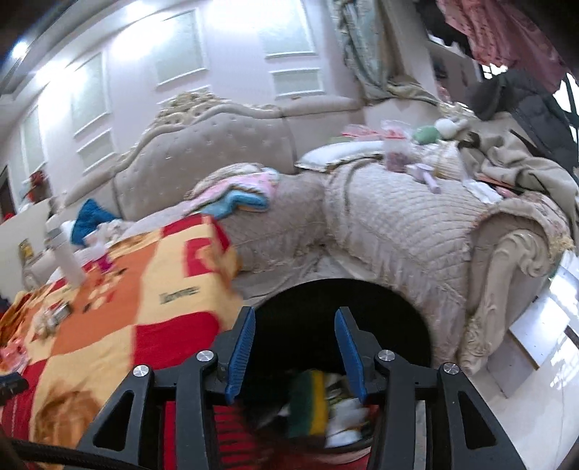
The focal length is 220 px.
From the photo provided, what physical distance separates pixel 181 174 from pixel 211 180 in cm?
50.2

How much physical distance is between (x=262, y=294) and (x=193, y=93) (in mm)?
1669

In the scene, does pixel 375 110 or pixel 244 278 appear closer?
pixel 244 278

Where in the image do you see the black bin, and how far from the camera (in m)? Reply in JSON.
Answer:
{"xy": [397, 307], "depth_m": 0.227}

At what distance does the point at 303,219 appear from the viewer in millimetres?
1181

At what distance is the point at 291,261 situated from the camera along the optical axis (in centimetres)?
125.1

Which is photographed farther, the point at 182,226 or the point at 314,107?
the point at 314,107

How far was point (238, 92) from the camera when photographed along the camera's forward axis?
147.9 cm

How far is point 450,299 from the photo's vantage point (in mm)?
478

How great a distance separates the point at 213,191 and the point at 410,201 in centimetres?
89.5

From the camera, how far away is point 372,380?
0.221 feet

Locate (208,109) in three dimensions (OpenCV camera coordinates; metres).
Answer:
(-0.656, -1.182, 1.413)

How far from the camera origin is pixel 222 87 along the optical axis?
1423 millimetres

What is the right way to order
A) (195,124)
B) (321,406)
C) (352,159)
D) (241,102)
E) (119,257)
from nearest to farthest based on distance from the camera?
(321,406) < (119,257) < (352,159) < (195,124) < (241,102)

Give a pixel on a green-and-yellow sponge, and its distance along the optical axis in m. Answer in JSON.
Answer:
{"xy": [311, 404], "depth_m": 0.248}

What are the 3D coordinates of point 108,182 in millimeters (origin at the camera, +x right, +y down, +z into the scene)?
(-1573, -648, 1366)

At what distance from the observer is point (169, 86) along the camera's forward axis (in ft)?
4.209

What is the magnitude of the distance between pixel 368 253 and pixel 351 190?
0.312 m

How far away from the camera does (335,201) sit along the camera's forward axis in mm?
1089
